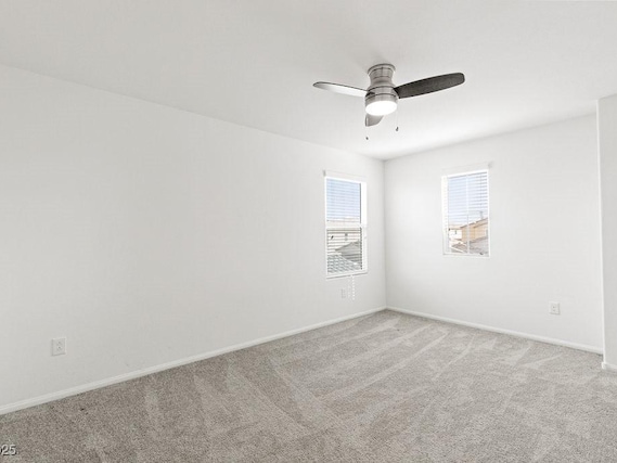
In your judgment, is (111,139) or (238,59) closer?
(238,59)

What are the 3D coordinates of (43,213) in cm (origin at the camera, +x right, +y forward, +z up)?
(-198, 242, 14)

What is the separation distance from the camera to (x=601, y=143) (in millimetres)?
3035

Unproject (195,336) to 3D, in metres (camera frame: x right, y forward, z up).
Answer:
(-1.11, 3.21, -1.04)

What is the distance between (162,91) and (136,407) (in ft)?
8.12

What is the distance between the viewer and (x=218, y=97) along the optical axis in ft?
9.40

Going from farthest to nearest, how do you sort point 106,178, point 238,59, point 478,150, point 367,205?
point 367,205
point 478,150
point 106,178
point 238,59

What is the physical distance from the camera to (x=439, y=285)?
466cm

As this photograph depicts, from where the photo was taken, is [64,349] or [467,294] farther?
[467,294]

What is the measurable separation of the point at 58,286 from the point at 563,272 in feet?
15.8

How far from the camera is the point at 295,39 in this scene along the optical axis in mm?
2028

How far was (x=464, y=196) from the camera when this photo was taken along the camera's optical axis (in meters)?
4.45

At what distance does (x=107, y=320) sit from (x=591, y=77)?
171 inches

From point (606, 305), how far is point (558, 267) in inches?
27.6

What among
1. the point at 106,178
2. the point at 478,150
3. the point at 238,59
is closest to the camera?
the point at 238,59

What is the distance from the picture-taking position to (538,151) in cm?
376

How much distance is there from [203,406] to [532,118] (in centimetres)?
414

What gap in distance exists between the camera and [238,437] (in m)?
2.00

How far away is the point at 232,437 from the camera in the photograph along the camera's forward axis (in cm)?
200

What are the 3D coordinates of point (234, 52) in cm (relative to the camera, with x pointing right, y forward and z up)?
(-49, 217, 119)

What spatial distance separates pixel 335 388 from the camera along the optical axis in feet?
8.58

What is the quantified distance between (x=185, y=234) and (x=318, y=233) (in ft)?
5.87
